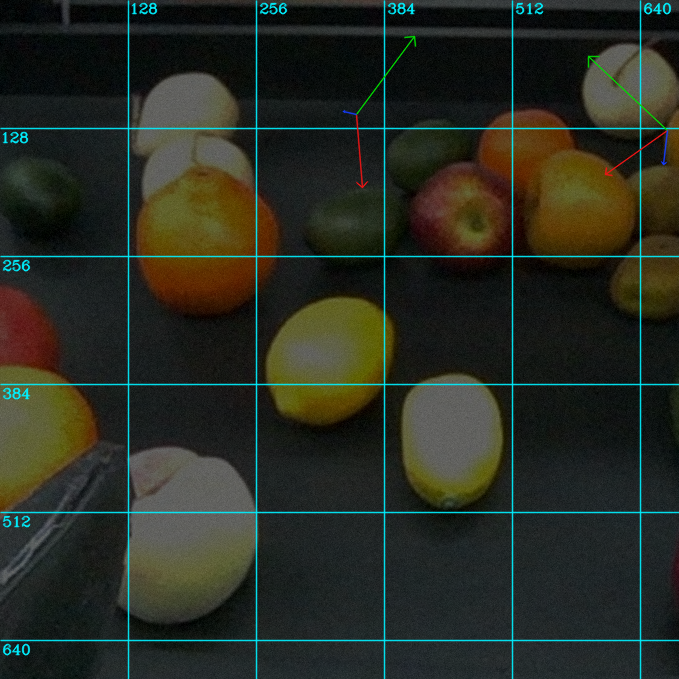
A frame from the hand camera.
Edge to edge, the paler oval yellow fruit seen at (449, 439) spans 2.2 inches.
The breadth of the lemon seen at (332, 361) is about 3.0 inches.
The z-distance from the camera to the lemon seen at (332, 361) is 22.8 inches.
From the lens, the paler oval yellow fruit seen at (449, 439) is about 20.9 inches away.
